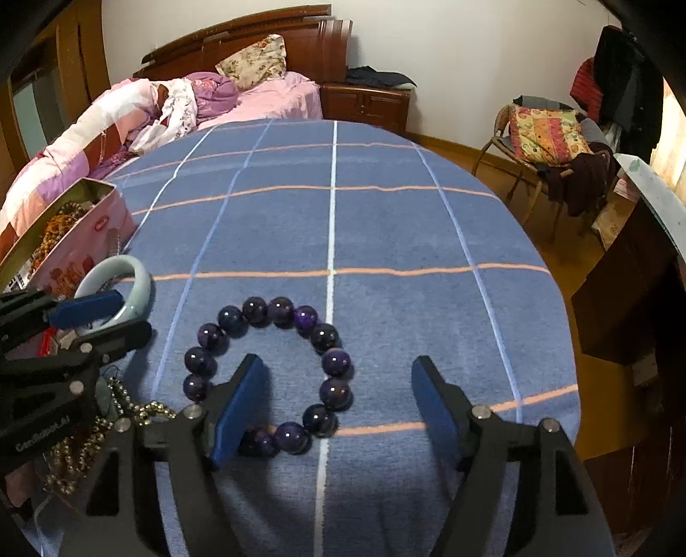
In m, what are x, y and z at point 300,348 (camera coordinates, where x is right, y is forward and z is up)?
(-0.017, 0.127, -0.027)

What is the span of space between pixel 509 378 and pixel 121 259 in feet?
0.85

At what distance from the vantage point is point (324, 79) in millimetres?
1229

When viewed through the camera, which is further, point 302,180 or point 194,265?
point 302,180

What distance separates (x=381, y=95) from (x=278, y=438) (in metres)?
1.61

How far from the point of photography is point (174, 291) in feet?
0.48

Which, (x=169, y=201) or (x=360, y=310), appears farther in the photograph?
(x=169, y=201)

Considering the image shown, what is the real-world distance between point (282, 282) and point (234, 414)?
8.6 centimetres

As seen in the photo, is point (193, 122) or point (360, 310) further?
point (193, 122)

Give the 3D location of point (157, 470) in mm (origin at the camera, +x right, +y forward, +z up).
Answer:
(-85, 84, -85)

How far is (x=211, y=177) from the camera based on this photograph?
225 millimetres

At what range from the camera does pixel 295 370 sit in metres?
0.12

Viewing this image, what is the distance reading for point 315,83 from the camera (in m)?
1.22

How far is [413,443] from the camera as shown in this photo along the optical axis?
9.4 centimetres

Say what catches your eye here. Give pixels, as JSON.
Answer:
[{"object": "purple bead bracelet", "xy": [278, 308]}, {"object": "bangle", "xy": [137, 278]}]

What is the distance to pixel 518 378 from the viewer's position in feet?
0.34

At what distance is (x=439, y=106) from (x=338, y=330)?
6.514 feet

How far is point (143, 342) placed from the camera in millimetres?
122
